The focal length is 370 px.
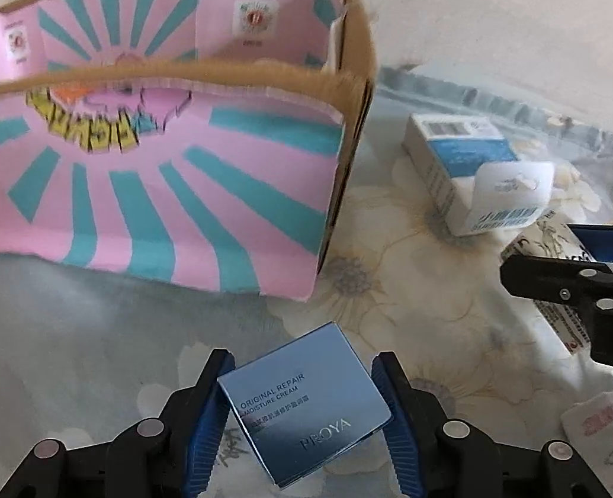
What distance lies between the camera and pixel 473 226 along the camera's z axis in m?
0.185

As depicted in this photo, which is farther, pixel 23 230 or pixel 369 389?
pixel 23 230

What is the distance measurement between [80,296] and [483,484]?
175 millimetres

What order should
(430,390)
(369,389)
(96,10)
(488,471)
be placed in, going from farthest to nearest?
(96,10), (430,390), (369,389), (488,471)

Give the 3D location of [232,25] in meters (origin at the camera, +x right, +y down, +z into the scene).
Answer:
(-0.046, -0.145, 0.199)

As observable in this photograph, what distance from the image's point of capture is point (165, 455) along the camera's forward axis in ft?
0.220

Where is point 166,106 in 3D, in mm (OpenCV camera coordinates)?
(-43, -46, 102)

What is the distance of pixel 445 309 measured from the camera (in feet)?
0.525

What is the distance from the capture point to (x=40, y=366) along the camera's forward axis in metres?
0.127

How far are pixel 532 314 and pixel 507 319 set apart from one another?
0.018 m

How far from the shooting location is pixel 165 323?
0.477 feet

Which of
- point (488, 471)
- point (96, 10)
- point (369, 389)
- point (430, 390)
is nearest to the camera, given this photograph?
point (488, 471)

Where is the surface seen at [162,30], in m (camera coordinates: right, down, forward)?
(-0.105, -0.165, 0.220)

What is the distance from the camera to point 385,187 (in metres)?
0.208

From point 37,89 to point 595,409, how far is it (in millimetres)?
266

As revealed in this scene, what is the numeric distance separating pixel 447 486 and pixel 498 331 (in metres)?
0.114

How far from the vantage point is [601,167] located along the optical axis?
0.907 feet

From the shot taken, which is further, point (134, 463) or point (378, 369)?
point (378, 369)

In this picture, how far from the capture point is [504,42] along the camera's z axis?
0.234m

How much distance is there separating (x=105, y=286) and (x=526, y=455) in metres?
0.176

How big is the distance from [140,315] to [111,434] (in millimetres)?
54

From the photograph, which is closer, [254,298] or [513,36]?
[254,298]

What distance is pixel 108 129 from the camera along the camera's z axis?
10.9cm
